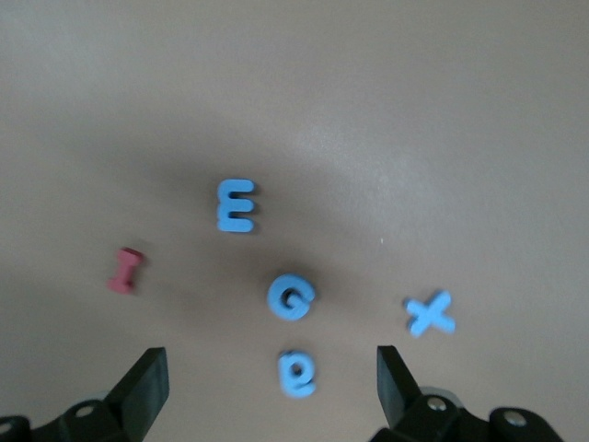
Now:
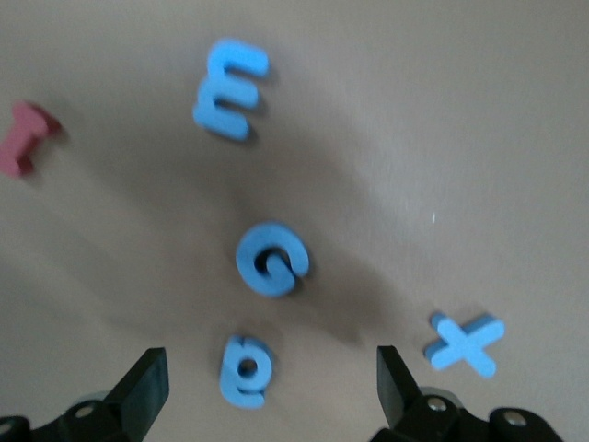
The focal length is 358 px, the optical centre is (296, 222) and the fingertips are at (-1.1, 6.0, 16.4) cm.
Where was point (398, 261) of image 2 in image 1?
[371, 272]
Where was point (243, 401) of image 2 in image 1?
[301, 393]
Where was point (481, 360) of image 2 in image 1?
[443, 321]
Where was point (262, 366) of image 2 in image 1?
[306, 365]
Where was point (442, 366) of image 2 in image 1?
[418, 334]
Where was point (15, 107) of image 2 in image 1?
[117, 254]
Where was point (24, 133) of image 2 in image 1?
[125, 266]
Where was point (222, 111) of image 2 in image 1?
[234, 219]
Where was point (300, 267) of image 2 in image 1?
[310, 297]
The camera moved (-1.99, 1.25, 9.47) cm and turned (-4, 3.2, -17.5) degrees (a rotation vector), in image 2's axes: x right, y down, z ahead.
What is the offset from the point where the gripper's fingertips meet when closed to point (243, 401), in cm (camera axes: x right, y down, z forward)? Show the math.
In image 1: (301, 393)
Lens distortion: small
With the camera's turn undone = (301, 393) rotated by (4, -3.2, 17.5) degrees = (235, 355)
Disparity in y = 355 - 401 = -46 px
Pixels from centre = 355 - 222 = 133 px
Depth = (focal length * move down - pixels from centre * move ahead) / disparity = (358 * 1.25 - 133 * 9.47) / (-46) = (447.5 - 1259.51) / (-46) = -812.01 / (-46) = 17.7 cm
Right of the camera ≈ -2.7 cm
Down from the camera ≈ 9.0 cm
Offset = (right, down, depth) - fingertips = (-2.7, 9.0, 17.7) - (-1.1, 6.0, 16.4) = (-1.6, 3.0, 1.3) cm
Between the fingers? no
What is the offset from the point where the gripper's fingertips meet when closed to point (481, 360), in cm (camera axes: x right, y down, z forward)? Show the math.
In image 1: (443, 321)
Lens distortion: small
With the camera's turn undone = (443, 321) rotated by (4, -3.2, 17.5) degrees = (387, 328)
Disparity in x = 387 - 481 = -94 px
Pixels from centre = 387 - 296 = 91 px
Depth = (focal length * move right - pixels from centre * move ahead) / disparity = (358 * (-1.99) - 91 * 9.47) / (-94) = (-712.42 - 861.77) / (-94) = -1574.19 / (-94) = 16.7 cm
Right of the camera ≈ 8.8 cm
Down from the camera ≈ 6.5 cm
Offset = (right, down, depth) - fingertips = (8.8, 6.5, 16.7) - (-1.1, 6.0, 16.4) = (9.9, 0.5, 0.3) cm
Between the fingers? no
